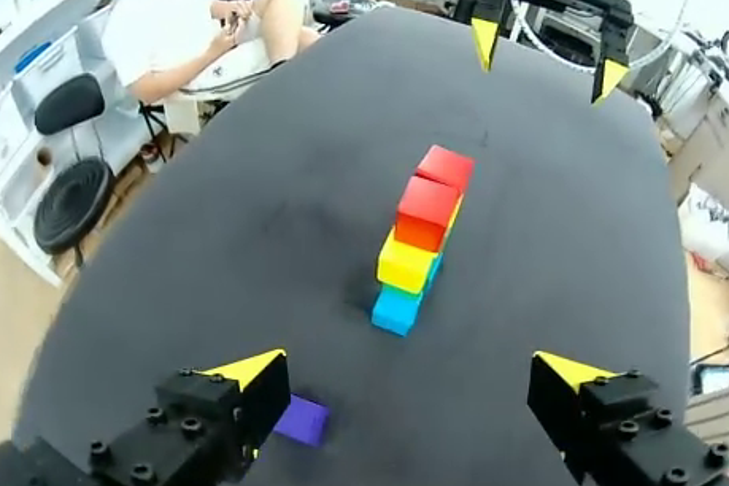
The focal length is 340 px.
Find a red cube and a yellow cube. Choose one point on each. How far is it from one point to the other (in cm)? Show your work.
Red cube: pixel (426, 207), depth ≈ 19.4 cm
Yellow cube: pixel (404, 266), depth ≈ 20.3 cm
Difference in the image plane ≈ 3.7 cm
Depth difference = 20.3 − 19.4 = 0.9 cm
Distance = √(difference in the image plane² + depth difference²) = √(3.7² + 0.9²) = 3.8 cm
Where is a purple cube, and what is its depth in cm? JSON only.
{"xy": [302, 421], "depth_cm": 19.4}
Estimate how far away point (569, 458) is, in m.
0.066
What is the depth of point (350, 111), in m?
0.417
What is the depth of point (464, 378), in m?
0.253
